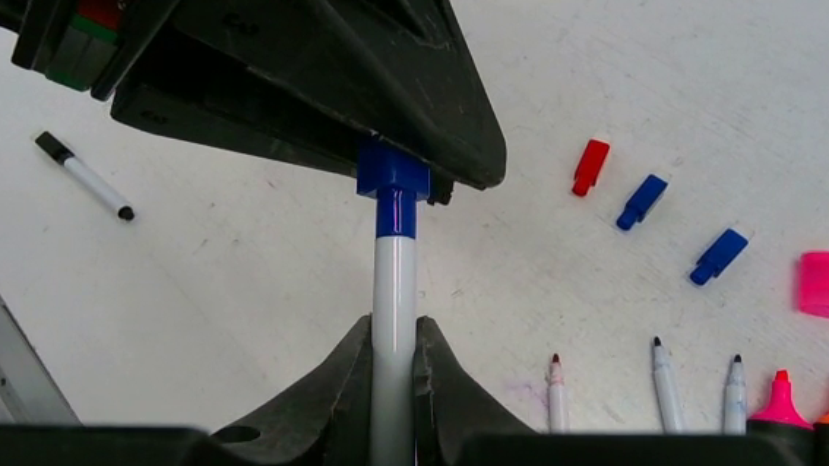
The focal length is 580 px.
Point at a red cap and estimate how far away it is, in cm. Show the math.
Pixel: (598, 149)
Endpoints: (577, 195), (600, 141)
Size in pixels = sqrt((600 - 577)^2 + (195 - 141)^2) = 59 px
Physical size: about 3.6 cm
Depth = focal length * physical size / size in pixels = 580 * 3.6 / 59 = 35.4 cm
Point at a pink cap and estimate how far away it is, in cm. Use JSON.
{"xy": [828, 275], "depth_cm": 28.3}
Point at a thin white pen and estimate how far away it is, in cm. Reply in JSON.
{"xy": [734, 392], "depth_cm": 27.4}
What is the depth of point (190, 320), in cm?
34.1
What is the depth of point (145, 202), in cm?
38.2
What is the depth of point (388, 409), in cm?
11.2
